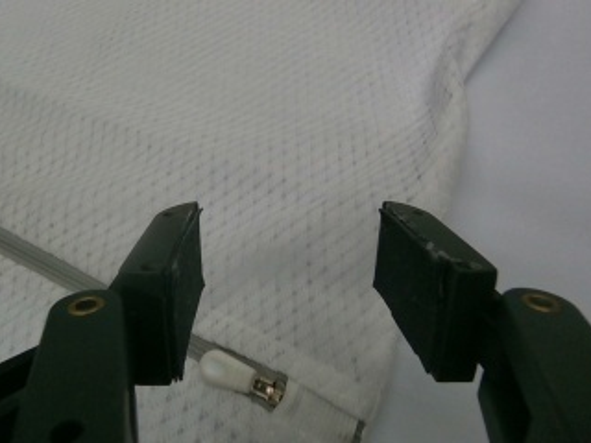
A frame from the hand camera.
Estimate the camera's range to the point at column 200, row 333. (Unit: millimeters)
Maybe 150 millimeters.

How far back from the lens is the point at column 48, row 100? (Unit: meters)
About 0.211 meters.

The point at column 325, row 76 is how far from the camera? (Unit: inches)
It's 8.3 inches away.

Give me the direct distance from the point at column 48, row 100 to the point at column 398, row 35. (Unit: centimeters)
Looks like 19.5 centimeters.

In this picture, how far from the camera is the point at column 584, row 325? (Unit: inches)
Roughly 2.6 inches.

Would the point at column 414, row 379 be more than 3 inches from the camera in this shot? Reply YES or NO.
YES.

